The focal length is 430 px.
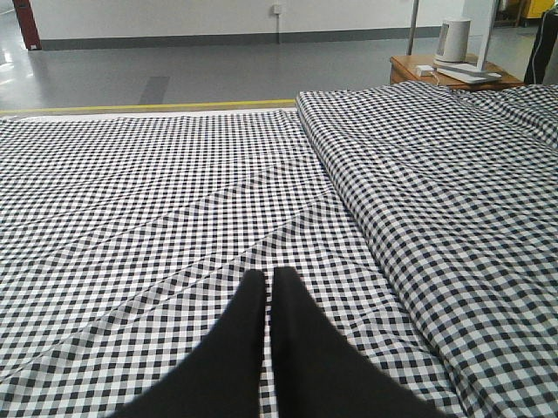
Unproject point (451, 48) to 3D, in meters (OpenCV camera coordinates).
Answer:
(0.788, -0.616, 1.872)

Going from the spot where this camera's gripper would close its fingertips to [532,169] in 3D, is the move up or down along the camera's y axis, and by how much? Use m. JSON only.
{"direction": "up", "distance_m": 0.074}

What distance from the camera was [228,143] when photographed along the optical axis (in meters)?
1.257

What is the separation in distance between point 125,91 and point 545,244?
3.259 m

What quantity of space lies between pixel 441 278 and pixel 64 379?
542mm

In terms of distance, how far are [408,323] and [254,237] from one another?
33.6 cm

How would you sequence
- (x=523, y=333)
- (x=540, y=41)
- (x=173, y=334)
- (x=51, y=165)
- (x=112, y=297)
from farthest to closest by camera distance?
(x=540, y=41)
(x=51, y=165)
(x=112, y=297)
(x=173, y=334)
(x=523, y=333)

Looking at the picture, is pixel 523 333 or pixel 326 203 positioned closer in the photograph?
pixel 523 333

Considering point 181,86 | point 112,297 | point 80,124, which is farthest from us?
point 181,86

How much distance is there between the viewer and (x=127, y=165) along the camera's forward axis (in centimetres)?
115.0

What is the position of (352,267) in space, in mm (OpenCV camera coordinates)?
(151, 139, 773)

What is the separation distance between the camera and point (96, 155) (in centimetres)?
121.0

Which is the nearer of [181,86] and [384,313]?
[384,313]

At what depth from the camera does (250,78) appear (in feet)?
11.871

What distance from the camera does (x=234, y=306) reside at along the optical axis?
9.7 centimetres

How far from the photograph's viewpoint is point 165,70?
12.744 feet

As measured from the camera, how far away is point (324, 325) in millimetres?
89

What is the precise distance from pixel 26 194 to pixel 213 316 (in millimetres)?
633

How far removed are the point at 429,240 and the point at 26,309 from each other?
659 millimetres

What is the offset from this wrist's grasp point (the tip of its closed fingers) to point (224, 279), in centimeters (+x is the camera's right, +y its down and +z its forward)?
(-7.7, 12.6, 62.8)

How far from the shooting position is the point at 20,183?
108.5 cm

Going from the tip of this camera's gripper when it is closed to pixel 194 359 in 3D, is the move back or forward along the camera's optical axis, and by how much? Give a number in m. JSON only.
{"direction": "back", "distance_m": 0.045}

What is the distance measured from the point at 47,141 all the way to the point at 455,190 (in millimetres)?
1129

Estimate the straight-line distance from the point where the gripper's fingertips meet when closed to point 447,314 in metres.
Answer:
0.545

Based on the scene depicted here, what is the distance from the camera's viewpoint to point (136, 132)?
1.341 m

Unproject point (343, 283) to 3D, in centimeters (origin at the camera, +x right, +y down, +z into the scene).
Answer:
(12.8, 16.0, 74.1)

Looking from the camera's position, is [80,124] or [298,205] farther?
[80,124]
